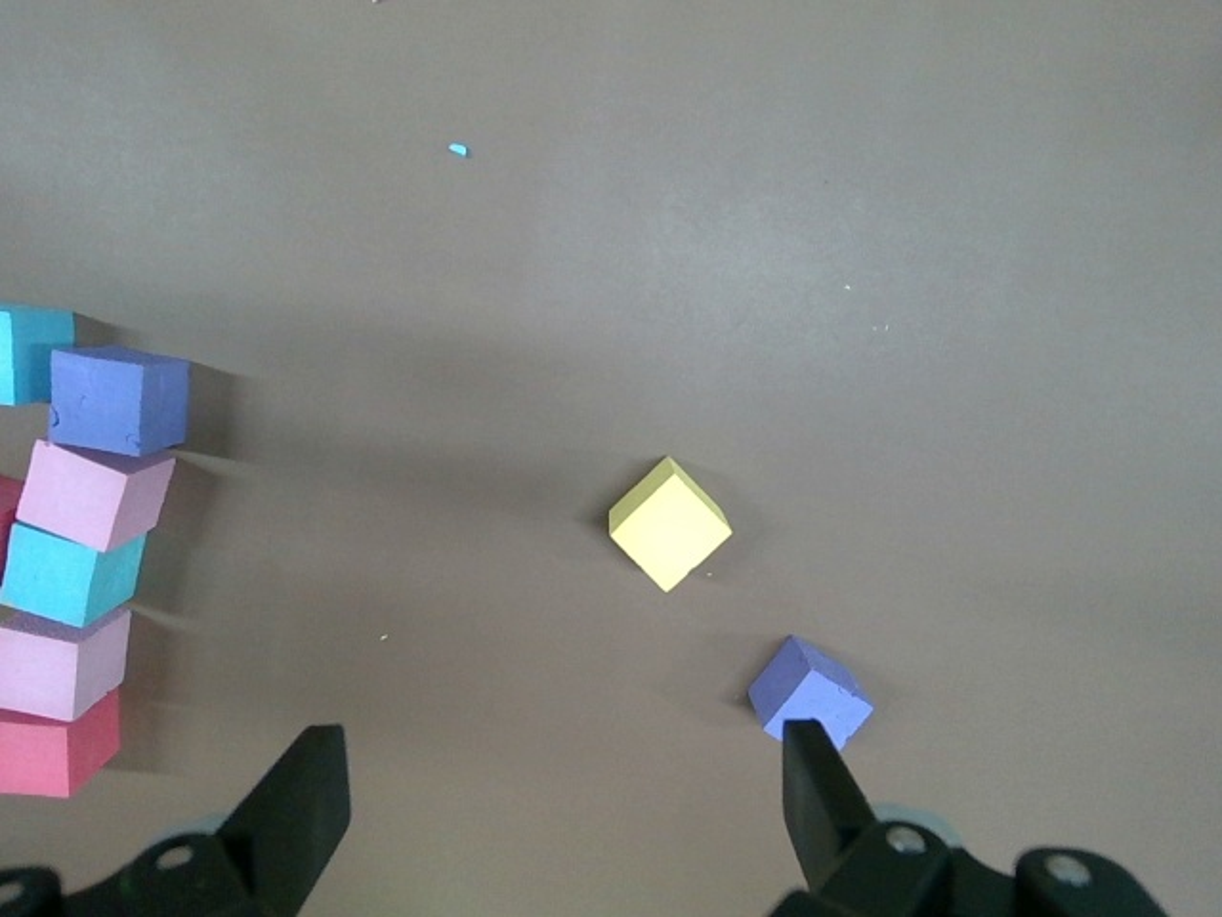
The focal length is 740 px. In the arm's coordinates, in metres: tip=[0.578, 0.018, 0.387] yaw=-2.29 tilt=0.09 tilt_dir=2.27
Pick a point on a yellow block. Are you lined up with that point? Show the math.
Yellow block: pixel (669, 526)
Where the gripper would land: (601, 435)
Gap right in the image ≈ 0.046 m
Gap up in the image ≈ -0.053 m
Image right, in the arm's axes = (cos(yaw), sin(yaw)) = (cos(-2.29), sin(-2.29)) = (-0.659, -0.752)
Image up, in the arm's axes = (-sin(yaw), cos(yaw)) = (0.752, -0.659)
Move = gap right × image right + gap up × image up = 0.046 × (-0.659, -0.752) + (-0.053) × (0.752, -0.659) = (-0.070, 0.000) m
New position = tip + move = (0.578, 0.018) + (-0.070, 0.000) = (0.508, 0.018) m
Distance to move = √((-0.070)² + 0.000²) = 0.070 m
Lined up (within 0.02 m)? 0.070 ≥ 0.02, so no
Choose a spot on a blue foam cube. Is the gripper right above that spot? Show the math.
Blue foam cube: pixel (804, 682)
Where the gripper would land: (601, 435)
Gap right in the image ≈ 0.145 m
Gap up in the image ≈ -0.171 m
Image right, in the arm's axes = (cos(yaw), sin(yaw)) = (cos(-2.29), sin(-2.29)) = (-0.659, -0.752)
Image up, in the arm's axes = (-sin(yaw), cos(yaw)) = (0.752, -0.659)
Move = gap right × image right + gap up × image up = 0.145 × (-0.659, -0.752) + (-0.171) × (0.752, -0.659) = (-0.224, 0.004) m
New position = tip + move = (0.578, 0.018) + (-0.224, 0.004) = (0.354, 0.022) m
Distance to move = √((-0.224)² + 0.004²) = 0.224 m
Lined up (within 0.02 m)? 0.224 ≥ 0.02, so no
